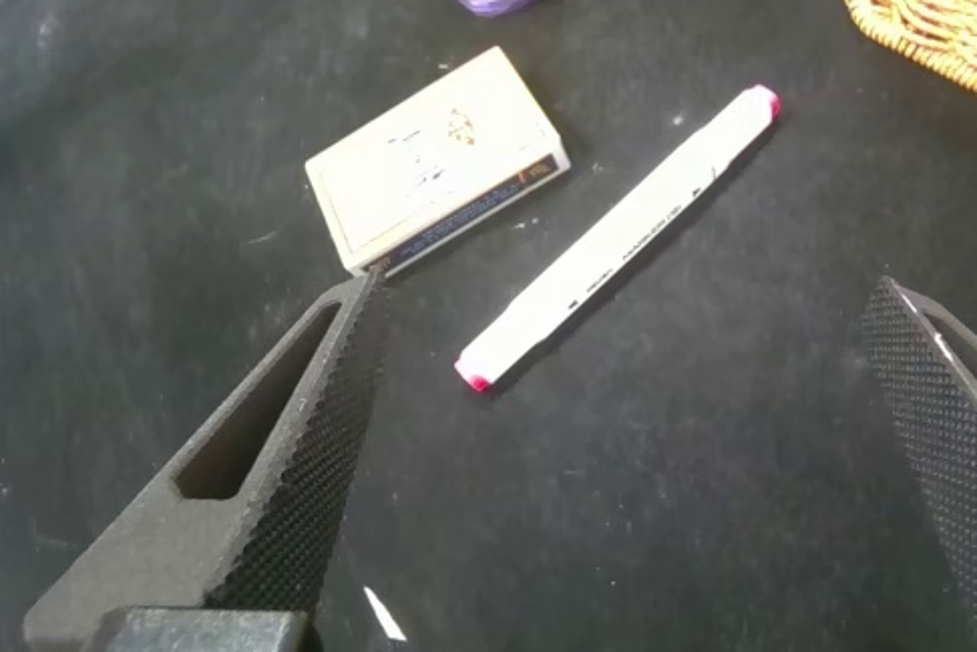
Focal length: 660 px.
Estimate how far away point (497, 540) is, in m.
0.212
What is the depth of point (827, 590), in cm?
18.3
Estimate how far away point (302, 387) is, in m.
0.096
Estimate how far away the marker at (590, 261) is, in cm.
23.6
